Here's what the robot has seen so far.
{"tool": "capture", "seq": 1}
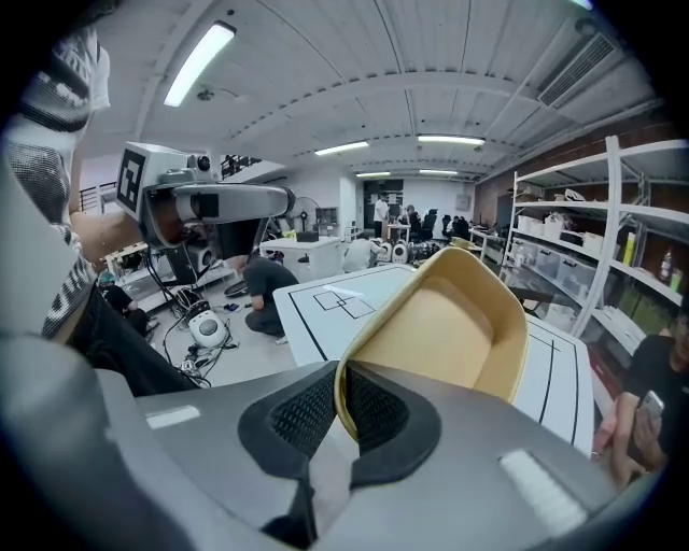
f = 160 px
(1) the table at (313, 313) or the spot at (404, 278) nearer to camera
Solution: The table at (313, 313)
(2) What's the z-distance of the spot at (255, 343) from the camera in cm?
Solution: 134.9 centimeters
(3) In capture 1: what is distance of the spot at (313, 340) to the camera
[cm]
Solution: 33.0 centimeters
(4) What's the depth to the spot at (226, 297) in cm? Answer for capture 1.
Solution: 212.5 centimeters
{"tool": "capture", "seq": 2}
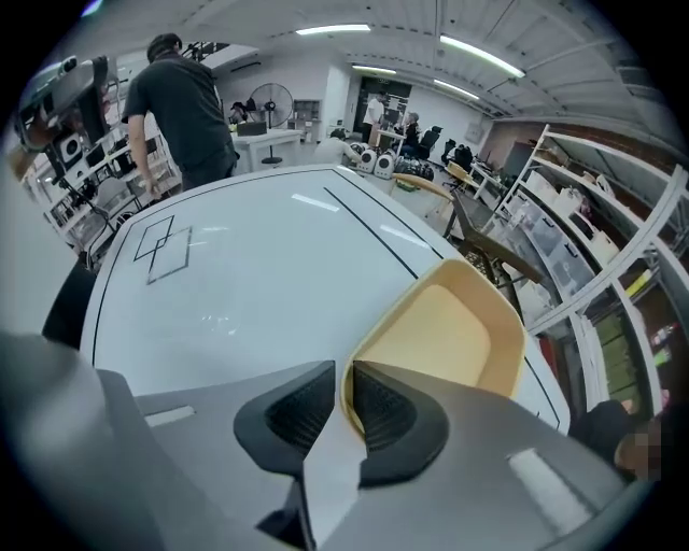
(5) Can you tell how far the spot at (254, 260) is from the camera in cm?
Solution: 18.9 centimeters
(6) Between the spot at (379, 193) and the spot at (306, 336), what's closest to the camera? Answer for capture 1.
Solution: The spot at (306, 336)
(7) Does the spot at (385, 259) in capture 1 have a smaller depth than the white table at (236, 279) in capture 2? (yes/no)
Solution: No
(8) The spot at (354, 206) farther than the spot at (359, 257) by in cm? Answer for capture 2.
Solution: 7.5 centimeters
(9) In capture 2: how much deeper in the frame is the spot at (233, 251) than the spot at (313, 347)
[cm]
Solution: 4.4 centimeters
